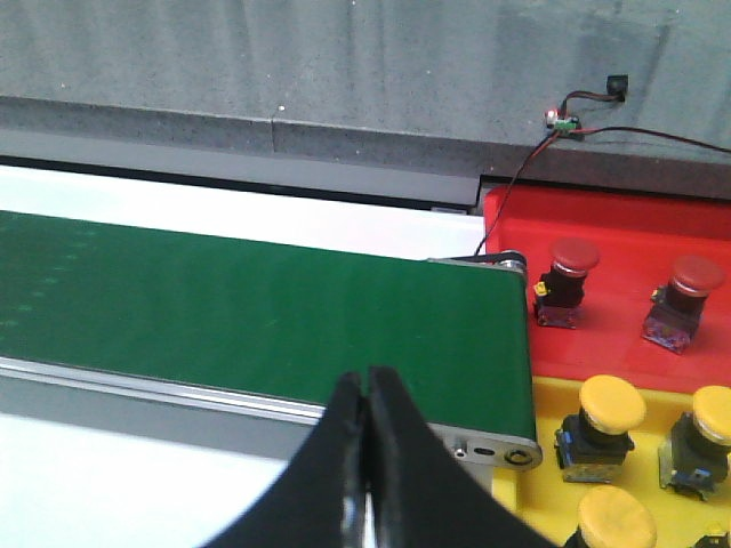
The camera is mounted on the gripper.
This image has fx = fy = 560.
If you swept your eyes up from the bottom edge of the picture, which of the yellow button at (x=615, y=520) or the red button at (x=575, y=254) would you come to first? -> the yellow button
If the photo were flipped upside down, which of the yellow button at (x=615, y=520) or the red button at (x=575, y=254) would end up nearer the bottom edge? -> the red button
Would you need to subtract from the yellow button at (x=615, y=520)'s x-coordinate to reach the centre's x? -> yes
